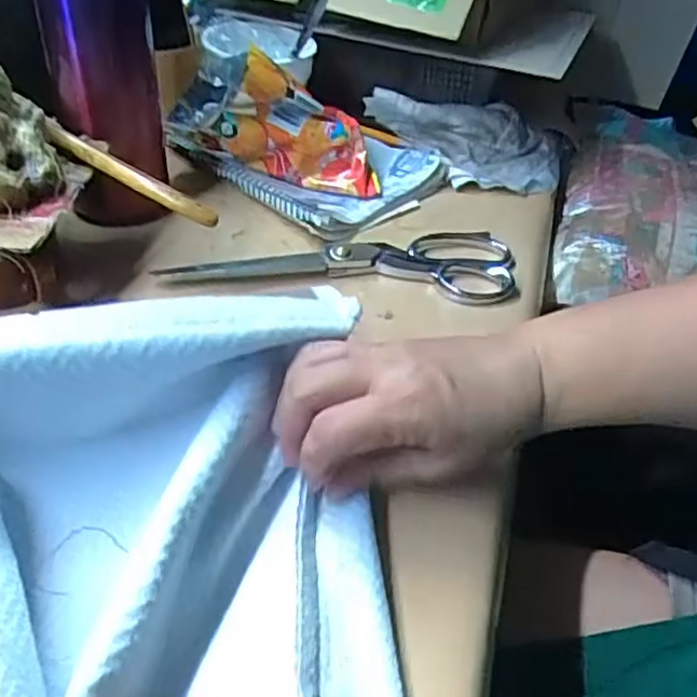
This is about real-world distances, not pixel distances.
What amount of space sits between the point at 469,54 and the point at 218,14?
220mm

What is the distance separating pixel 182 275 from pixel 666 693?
13.88 inches

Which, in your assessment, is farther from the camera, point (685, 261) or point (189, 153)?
point (189, 153)

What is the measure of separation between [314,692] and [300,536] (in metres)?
0.060

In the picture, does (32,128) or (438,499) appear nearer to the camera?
(438,499)

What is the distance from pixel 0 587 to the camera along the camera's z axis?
240 mm

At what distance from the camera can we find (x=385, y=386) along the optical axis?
0.278 m

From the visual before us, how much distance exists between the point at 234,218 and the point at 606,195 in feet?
1.034

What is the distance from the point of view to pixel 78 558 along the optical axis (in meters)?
0.288

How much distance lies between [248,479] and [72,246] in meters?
0.233

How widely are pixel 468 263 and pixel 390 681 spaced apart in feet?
0.959

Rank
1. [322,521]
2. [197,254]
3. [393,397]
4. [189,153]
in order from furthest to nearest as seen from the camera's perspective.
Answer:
[189,153] → [197,254] → [322,521] → [393,397]

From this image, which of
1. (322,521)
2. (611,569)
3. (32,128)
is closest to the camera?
(322,521)

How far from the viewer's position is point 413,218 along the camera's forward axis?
1.734 feet

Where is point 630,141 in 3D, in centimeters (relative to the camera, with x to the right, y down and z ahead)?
(26.9, -19.7, 65.3)

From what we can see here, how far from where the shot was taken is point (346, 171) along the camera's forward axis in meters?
0.531

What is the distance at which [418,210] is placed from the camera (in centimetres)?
53.8

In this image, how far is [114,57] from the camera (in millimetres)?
431

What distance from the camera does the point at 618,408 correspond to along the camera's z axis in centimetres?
29.6

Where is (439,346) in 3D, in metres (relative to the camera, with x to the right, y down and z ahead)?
(0.040, -0.001, 0.302)

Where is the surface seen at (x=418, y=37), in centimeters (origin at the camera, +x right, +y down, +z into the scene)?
(5.3, -23.8, 52.3)

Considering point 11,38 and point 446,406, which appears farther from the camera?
point 11,38

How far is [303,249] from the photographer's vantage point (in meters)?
0.487
